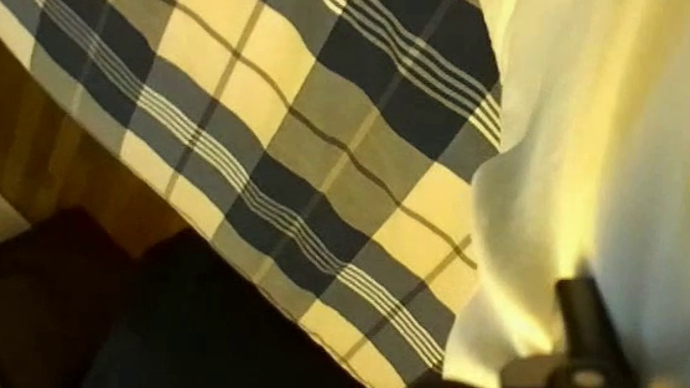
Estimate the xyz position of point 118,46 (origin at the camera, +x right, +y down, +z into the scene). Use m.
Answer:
(-0.250, -0.164, 1.069)

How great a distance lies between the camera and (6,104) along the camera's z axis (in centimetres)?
253.3

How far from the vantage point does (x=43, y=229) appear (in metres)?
2.524

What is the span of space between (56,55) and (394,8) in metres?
0.509

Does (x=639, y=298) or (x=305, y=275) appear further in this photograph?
(x=305, y=275)

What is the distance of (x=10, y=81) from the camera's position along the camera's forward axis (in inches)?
96.60

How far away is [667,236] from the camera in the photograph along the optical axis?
136 mm

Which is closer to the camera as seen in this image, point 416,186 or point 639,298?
point 639,298

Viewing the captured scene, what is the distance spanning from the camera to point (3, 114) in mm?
2563

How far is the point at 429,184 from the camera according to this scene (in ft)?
2.980

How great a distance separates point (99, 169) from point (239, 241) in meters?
1.384

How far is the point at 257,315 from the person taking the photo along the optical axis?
1.689 m

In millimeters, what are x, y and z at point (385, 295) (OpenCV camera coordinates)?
(48, 118, 1045)

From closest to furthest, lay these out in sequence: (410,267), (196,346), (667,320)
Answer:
1. (667,320)
2. (410,267)
3. (196,346)

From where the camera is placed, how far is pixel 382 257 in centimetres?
101.0

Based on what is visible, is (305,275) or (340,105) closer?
(340,105)

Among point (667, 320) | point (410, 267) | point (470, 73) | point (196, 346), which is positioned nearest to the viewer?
point (667, 320)

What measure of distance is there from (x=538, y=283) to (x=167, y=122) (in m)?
0.956

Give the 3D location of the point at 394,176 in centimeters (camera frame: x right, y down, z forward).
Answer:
(5.2, -1.7, 92.9)

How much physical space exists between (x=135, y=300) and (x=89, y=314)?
2.183 ft

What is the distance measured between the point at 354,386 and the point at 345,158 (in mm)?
814

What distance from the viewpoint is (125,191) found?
2.422 meters
